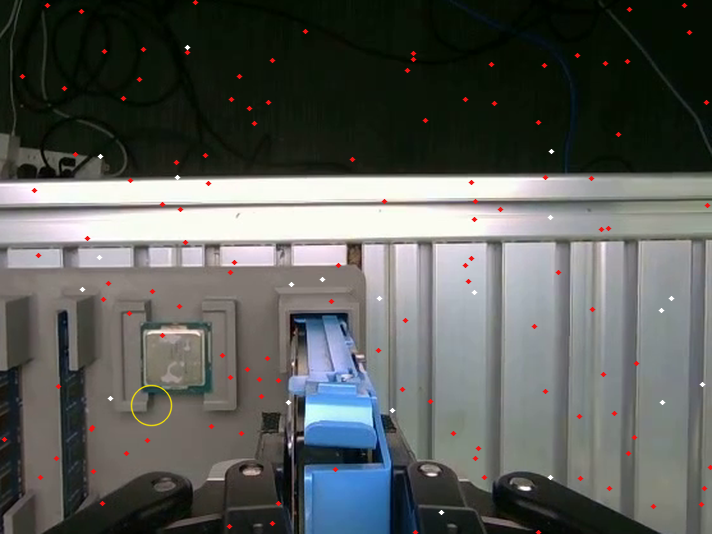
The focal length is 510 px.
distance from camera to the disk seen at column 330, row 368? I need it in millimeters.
approx. 164 mm
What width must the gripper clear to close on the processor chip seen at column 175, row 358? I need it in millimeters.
approx. 36 mm
